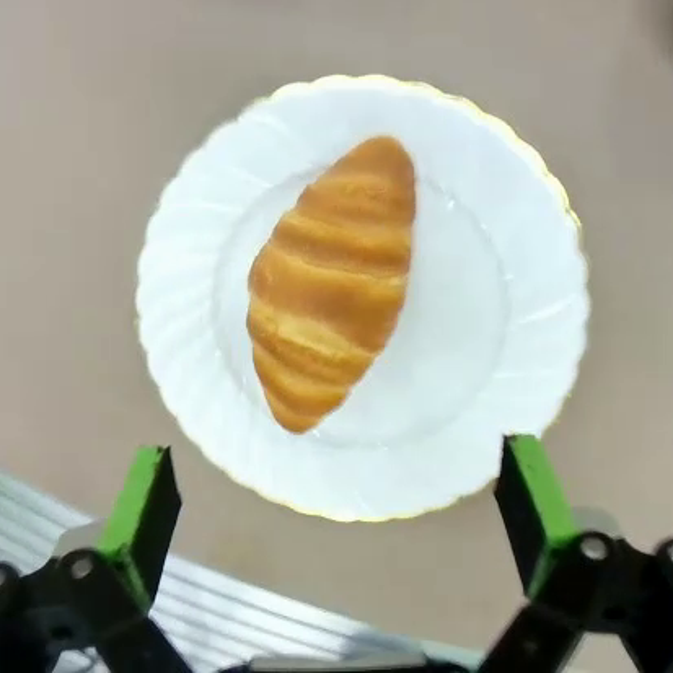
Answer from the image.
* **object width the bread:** 67 mm
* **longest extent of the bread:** 127 mm
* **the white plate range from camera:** 281 mm
